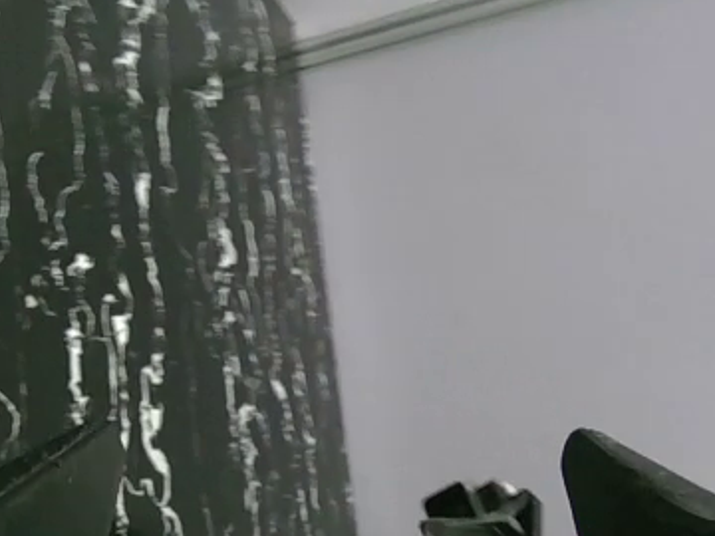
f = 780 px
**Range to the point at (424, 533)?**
roughly 420 mm

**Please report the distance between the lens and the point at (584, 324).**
roughly 865 mm

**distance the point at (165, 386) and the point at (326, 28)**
roughly 635 mm

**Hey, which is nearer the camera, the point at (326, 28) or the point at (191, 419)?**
the point at (191, 419)

